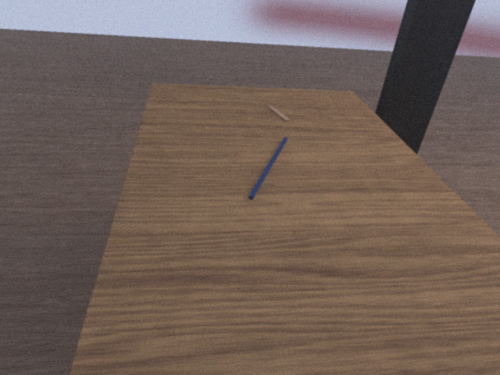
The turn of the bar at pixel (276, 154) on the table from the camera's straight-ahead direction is 15°.
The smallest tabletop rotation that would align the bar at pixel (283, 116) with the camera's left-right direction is 64°.
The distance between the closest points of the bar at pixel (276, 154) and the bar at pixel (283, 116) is 12 cm.
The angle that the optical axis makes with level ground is 34°.
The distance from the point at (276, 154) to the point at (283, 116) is 24 cm.
